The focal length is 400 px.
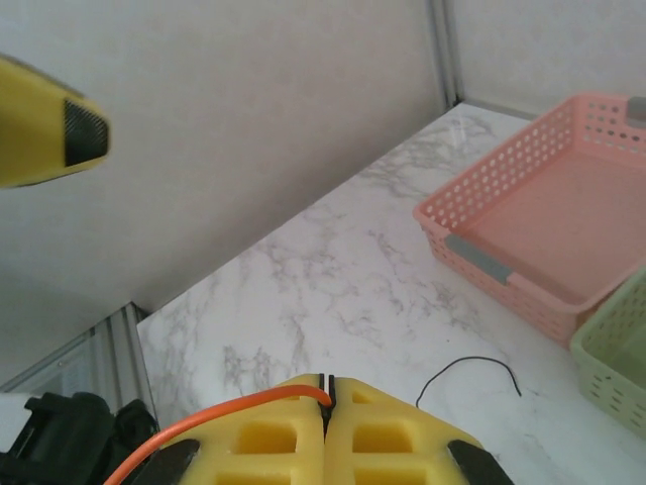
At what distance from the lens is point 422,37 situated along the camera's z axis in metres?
0.724

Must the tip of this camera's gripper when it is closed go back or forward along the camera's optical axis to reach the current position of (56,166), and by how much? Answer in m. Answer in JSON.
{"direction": "forward", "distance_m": 0.081}

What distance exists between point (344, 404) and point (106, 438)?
1.288ft

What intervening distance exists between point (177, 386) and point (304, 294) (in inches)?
8.03

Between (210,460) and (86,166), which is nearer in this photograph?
(210,460)

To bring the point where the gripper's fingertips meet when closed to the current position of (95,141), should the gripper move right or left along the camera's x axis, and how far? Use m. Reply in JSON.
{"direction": "left", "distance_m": 0.100}

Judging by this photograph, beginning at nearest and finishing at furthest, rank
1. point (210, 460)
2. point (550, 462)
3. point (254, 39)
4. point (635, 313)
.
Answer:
point (210, 460) → point (550, 462) → point (635, 313) → point (254, 39)

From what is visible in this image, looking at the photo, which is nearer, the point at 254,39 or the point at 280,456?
the point at 280,456

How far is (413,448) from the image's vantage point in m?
0.067

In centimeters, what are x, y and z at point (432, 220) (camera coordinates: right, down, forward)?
(12.0, -2.7, 43.9)

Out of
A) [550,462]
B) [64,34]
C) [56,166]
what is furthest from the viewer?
[64,34]

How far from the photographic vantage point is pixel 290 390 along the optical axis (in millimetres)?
81

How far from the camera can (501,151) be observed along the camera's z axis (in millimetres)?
489

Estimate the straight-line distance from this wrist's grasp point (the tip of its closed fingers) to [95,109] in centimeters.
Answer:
16.1

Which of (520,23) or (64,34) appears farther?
(520,23)

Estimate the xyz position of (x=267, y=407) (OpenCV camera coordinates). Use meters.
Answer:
(-0.010, 0.031, 0.075)

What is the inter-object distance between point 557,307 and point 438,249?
169 millimetres

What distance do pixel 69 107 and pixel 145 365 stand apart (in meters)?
0.479

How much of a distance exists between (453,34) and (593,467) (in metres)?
0.690

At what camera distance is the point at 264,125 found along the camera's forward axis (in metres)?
0.652

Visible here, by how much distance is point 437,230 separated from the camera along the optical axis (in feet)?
1.401

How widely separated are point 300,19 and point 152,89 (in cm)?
24.4

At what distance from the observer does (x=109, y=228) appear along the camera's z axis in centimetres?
60.5

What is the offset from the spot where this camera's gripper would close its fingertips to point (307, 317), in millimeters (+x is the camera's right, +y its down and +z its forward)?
(-21, 58, 426)

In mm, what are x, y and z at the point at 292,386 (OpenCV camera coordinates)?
(-6, 29, 82)

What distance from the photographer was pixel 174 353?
56.1cm

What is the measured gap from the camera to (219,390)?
0.488m
